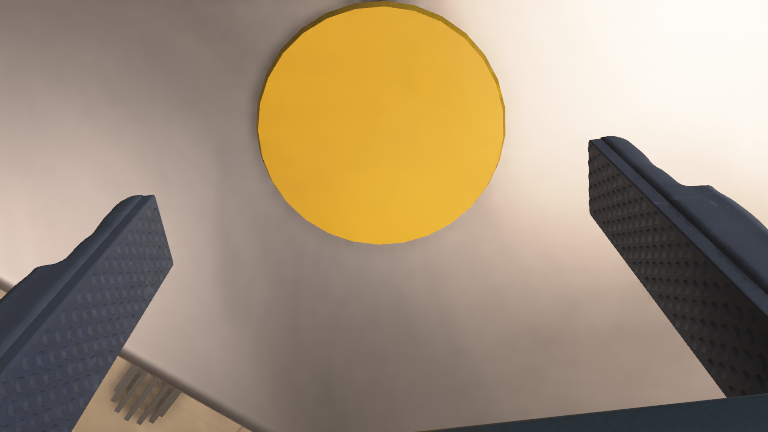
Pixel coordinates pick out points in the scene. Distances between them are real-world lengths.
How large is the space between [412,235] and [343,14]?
10.8 centimetres

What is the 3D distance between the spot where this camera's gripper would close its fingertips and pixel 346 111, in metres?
0.11

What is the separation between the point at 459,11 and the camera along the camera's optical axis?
30.1 cm

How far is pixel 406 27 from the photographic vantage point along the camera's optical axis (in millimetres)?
295

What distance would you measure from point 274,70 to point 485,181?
10.9cm

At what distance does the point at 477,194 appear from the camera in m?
0.33

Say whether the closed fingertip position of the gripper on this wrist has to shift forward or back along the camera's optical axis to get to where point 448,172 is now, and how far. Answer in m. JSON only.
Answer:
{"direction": "forward", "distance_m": 0.113}

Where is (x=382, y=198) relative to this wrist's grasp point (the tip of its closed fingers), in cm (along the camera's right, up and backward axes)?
(0.2, 0.5, -11.8)

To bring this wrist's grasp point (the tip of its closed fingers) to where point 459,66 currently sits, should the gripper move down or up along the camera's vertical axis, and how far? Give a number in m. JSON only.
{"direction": "up", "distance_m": 0.062}

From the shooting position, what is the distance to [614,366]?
1.228 feet

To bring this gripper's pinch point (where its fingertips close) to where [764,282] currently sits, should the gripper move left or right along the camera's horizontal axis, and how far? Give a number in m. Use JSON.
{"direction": "right", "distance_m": 0.067}

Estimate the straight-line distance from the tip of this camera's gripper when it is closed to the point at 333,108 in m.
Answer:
0.11

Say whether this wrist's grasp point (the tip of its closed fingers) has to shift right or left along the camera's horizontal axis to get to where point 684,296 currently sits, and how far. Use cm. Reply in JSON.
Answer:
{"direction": "right", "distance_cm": 6.5}

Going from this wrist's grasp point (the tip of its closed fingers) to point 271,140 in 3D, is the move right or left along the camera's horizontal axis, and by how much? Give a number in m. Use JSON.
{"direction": "left", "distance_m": 0.049}

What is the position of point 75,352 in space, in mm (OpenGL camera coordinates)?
(-66, -29, -148)

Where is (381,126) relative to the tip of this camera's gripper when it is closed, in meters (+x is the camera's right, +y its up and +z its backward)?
(0.002, 0.037, -0.104)

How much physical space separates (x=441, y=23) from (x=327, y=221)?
0.11m

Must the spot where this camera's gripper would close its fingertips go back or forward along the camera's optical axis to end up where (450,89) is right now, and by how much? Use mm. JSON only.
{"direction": "forward", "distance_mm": 98}

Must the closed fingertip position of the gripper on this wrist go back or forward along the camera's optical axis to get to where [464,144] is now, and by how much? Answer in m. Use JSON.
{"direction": "forward", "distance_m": 0.108}

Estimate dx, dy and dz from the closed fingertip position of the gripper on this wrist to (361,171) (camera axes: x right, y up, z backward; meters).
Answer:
(-0.007, 0.017, -0.113)
